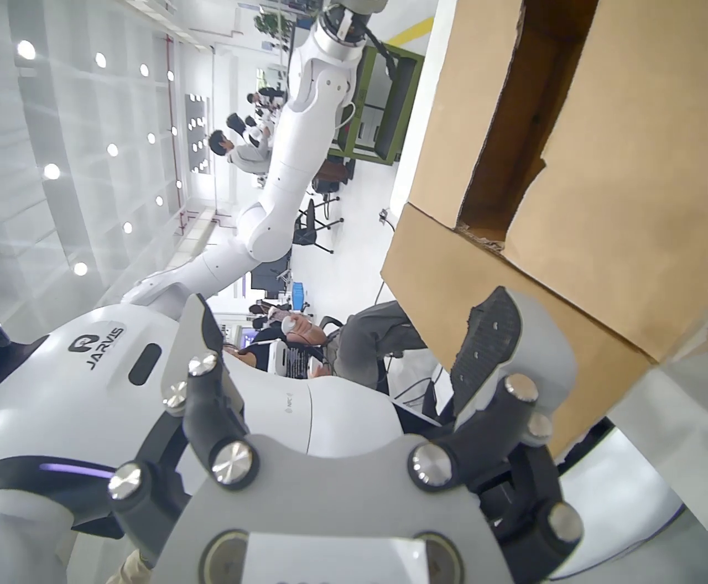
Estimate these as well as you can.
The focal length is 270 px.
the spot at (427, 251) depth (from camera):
30.9cm
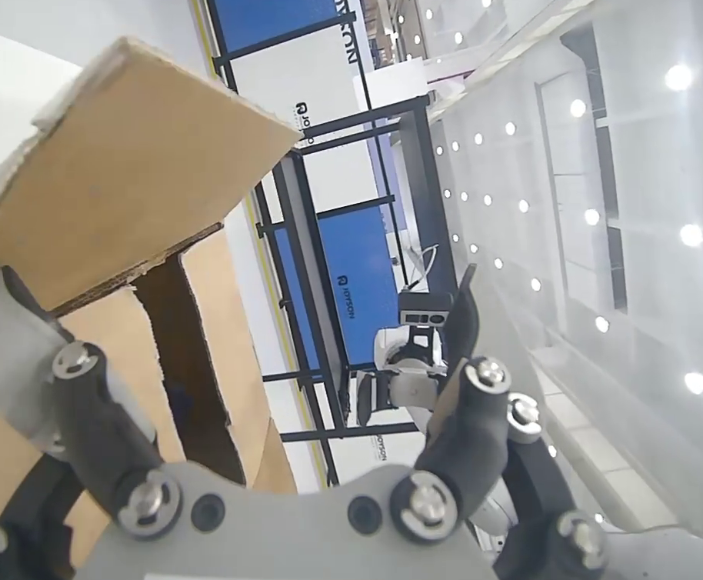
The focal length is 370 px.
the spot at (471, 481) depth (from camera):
6.9cm
